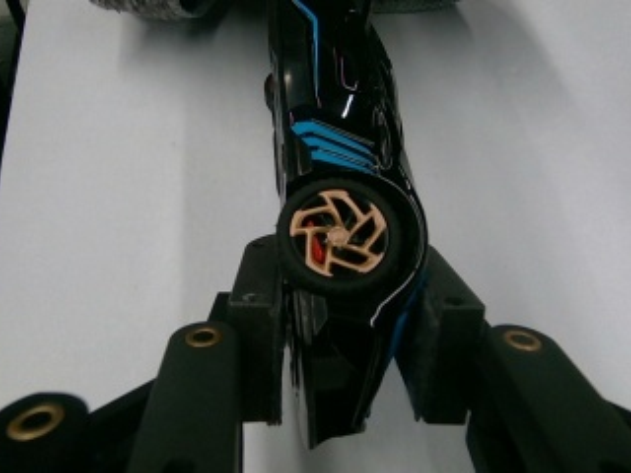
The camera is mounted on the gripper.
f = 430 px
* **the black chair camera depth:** Not in this picture
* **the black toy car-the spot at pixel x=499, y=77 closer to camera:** The black toy car
